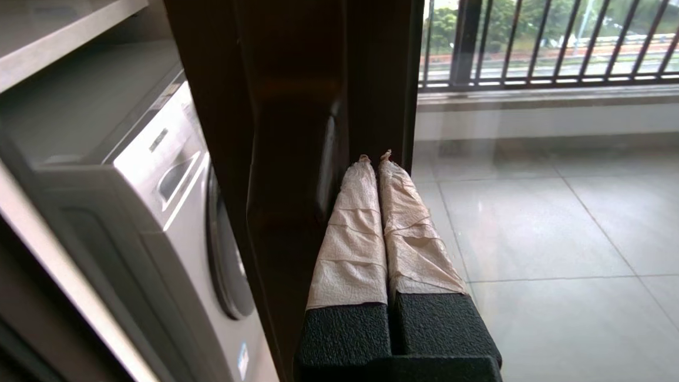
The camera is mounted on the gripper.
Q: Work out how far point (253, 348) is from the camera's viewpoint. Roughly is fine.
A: 0.9 m
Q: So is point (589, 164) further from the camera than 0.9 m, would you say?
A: yes
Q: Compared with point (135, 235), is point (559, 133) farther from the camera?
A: yes
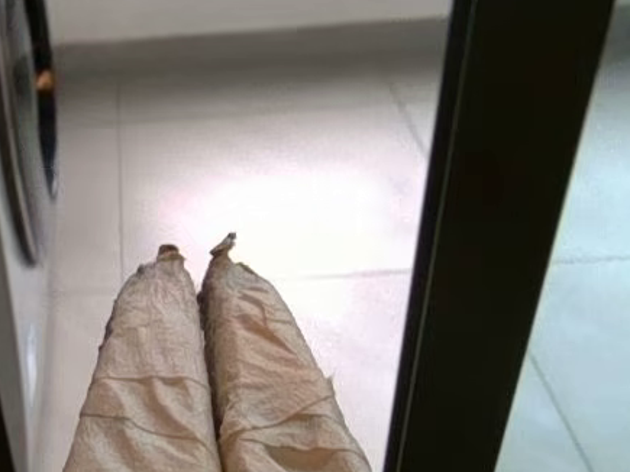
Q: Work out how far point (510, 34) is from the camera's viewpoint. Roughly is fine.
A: 0.6 m
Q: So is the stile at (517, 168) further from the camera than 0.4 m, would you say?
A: yes
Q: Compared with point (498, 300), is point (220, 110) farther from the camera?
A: yes
